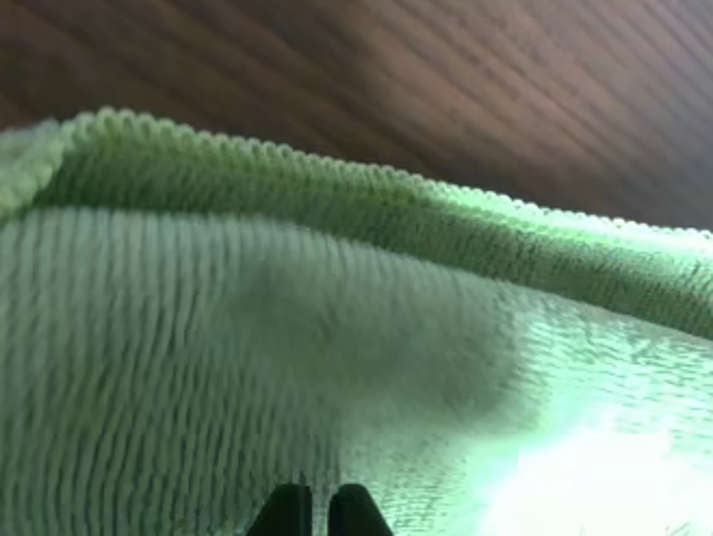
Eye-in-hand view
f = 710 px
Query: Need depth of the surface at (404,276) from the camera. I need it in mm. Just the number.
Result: 103
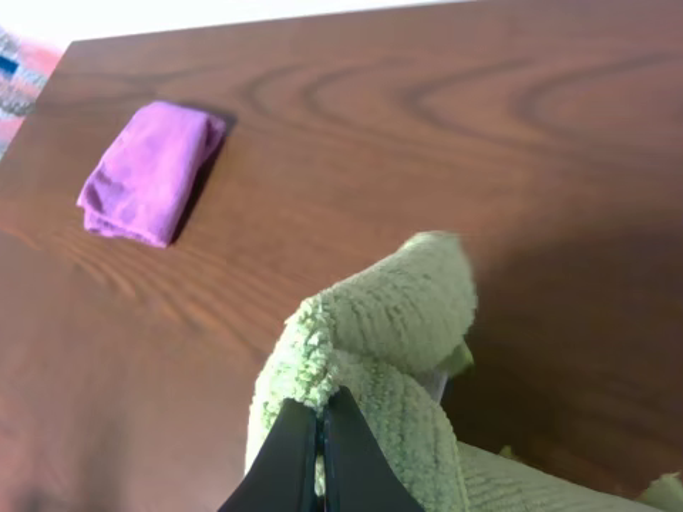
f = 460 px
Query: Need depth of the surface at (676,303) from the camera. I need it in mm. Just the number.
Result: 252
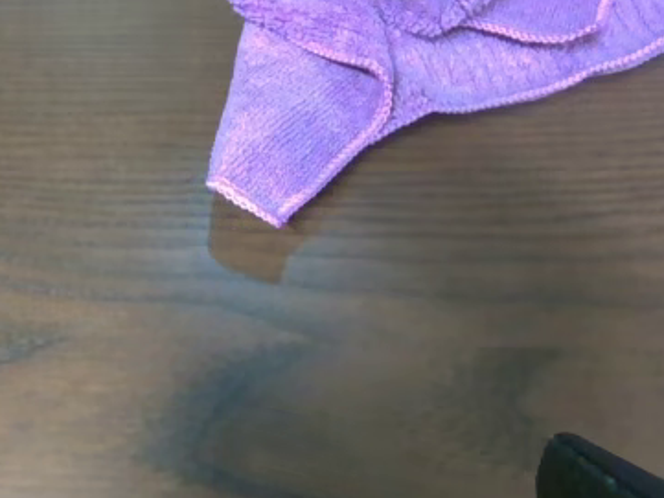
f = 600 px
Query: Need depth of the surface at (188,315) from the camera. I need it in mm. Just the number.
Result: 190
